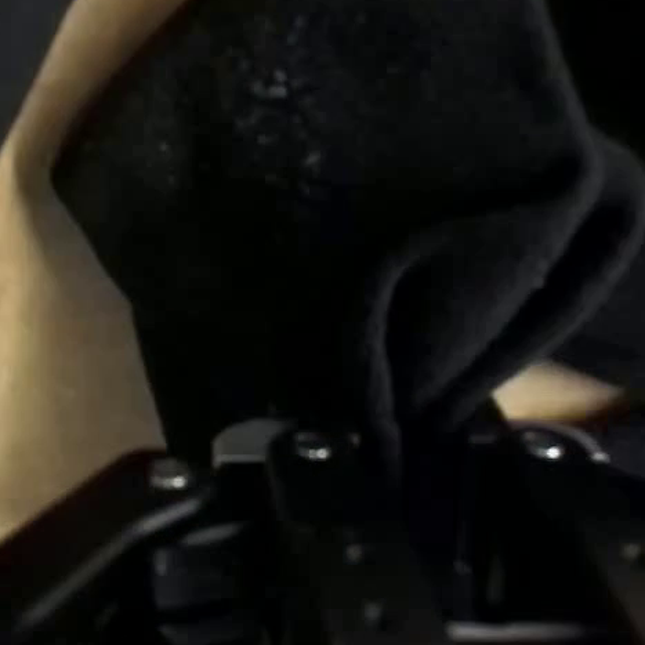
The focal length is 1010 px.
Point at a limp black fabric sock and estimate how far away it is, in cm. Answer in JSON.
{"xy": [357, 205], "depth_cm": 13.7}
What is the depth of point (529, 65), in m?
0.13
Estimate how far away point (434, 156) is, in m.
0.13
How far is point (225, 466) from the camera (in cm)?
13.3
